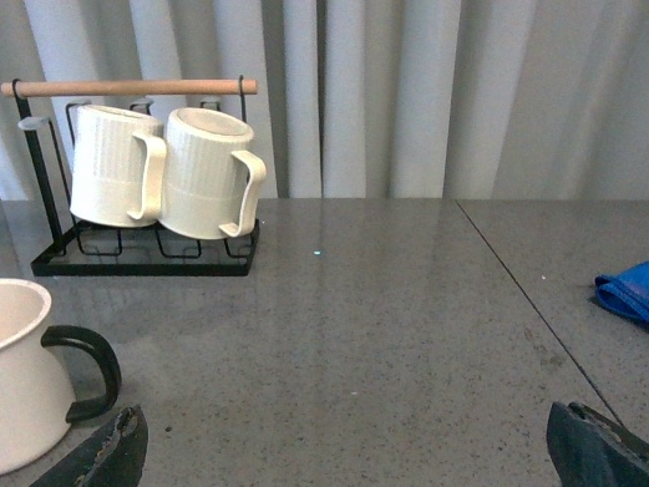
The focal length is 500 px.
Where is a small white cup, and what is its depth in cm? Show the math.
Pixel: (115, 187)
Opposite edges: (113, 225), (122, 110)
Apparent size = √((122 - 113)² + (225 - 110)²) = 115 px
Physical size ≈ 10.2 cm
Depth = focal length × physical size / apparent size = 500 × 10.2 / 115 = 44.3 cm
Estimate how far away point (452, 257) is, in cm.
53.3
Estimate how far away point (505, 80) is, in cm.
62.8
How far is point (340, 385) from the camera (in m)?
0.353
